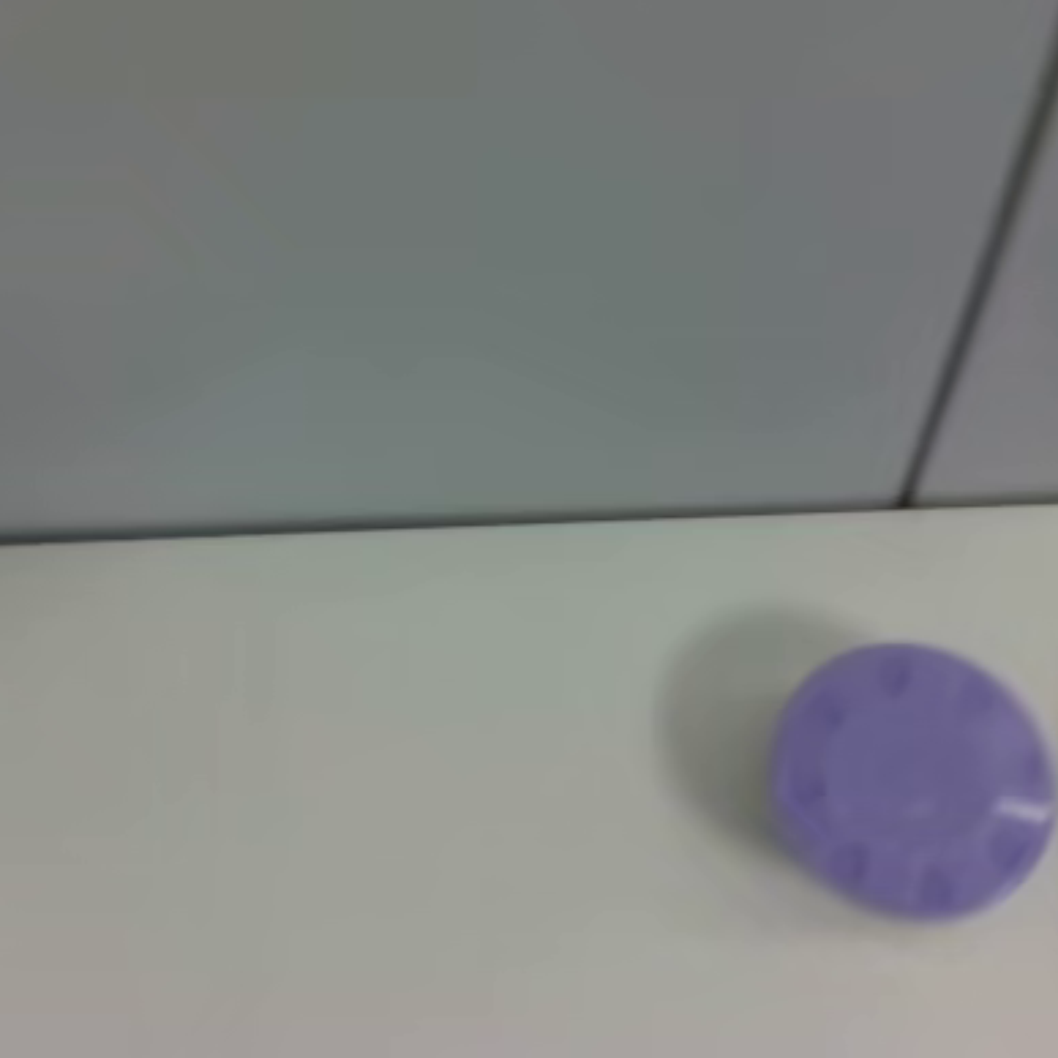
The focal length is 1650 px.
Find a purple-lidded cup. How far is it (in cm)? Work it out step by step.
Pixel: (909, 773)
Endpoints: (773, 781), (1053, 781)
Size in the image = 1053 - 773 = 280 px
Physical size ≈ 7.2 cm
Distance from the camera = focal length × physical size / size in the image = 1650 × 7.2 / 280 = 42.4 cm
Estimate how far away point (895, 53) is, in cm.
30.9
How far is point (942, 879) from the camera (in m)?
0.42
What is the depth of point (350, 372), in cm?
42.7
